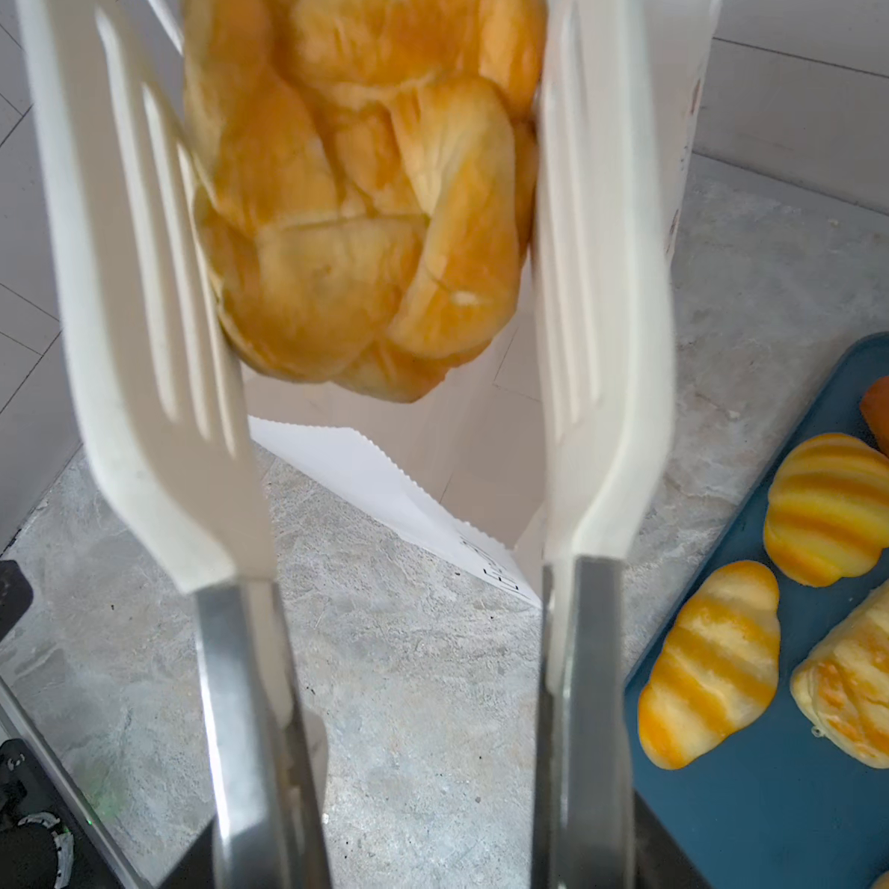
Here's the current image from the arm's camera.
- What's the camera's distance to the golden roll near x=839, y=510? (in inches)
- Roughly 11.7in
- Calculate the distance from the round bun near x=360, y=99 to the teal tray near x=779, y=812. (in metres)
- Roughly 0.402m
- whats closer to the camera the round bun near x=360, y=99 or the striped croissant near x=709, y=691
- The round bun
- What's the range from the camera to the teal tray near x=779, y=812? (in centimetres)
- Roughly 30.3cm
